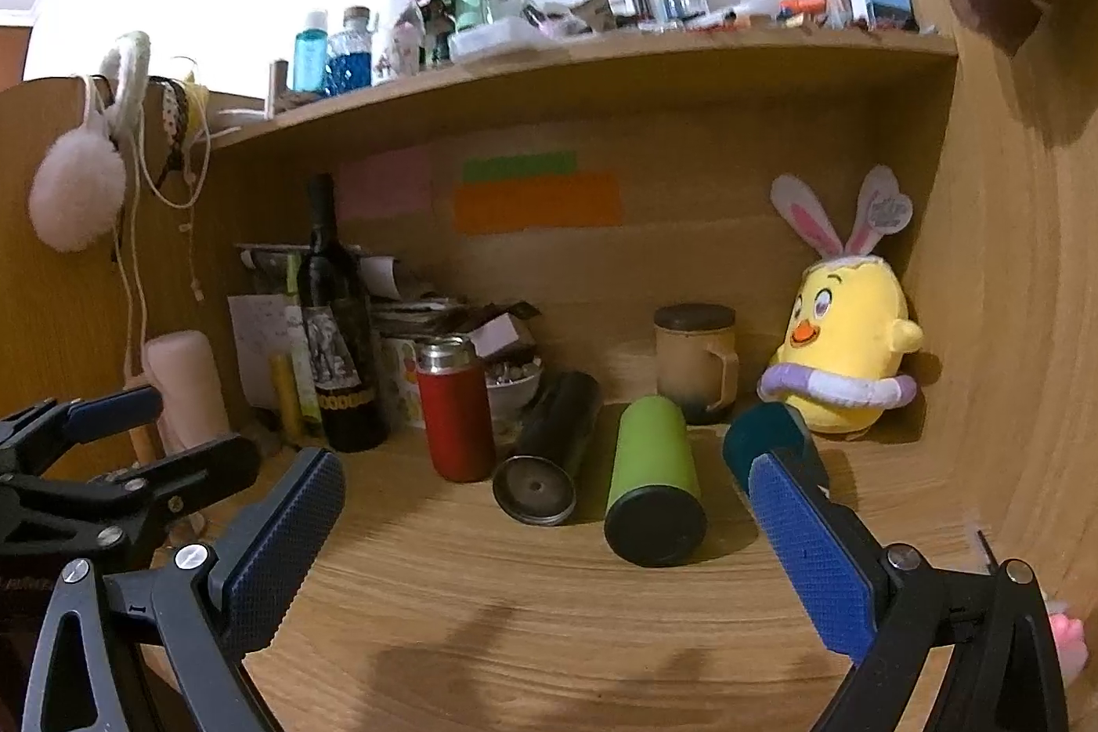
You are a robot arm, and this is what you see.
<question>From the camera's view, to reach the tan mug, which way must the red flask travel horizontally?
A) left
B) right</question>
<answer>B</answer>
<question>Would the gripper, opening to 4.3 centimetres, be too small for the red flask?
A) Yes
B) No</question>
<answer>A</answer>
